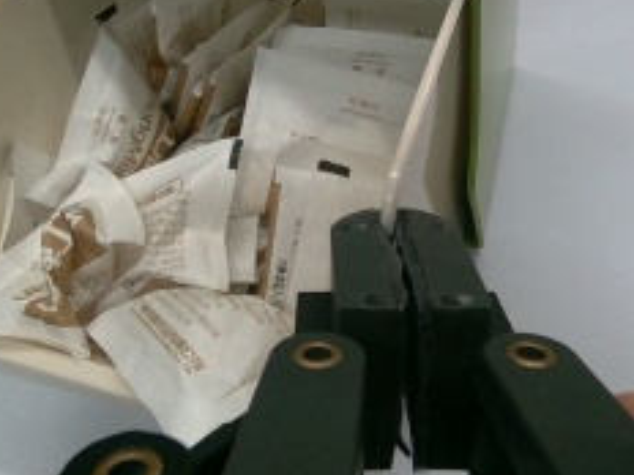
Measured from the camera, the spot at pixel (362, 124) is 16.9cm away.
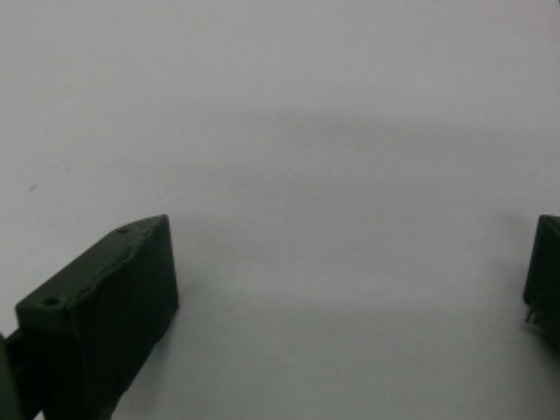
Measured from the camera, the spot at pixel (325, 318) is 9.9cm away.
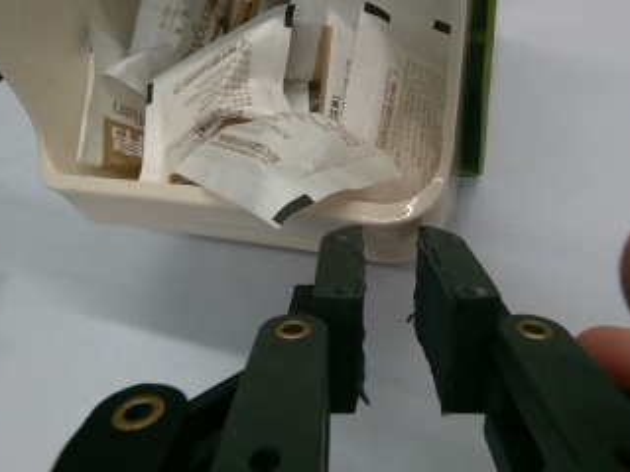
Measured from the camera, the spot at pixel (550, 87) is 20.3cm away.
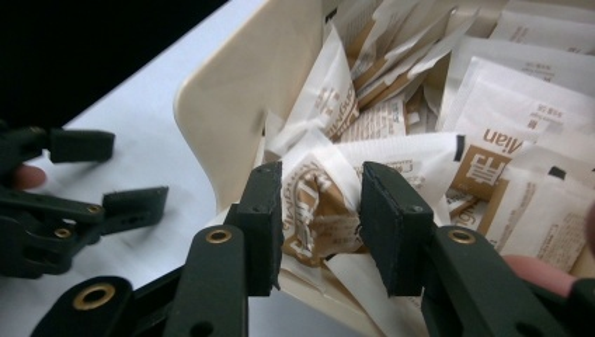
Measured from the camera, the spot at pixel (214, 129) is 10.3cm away.
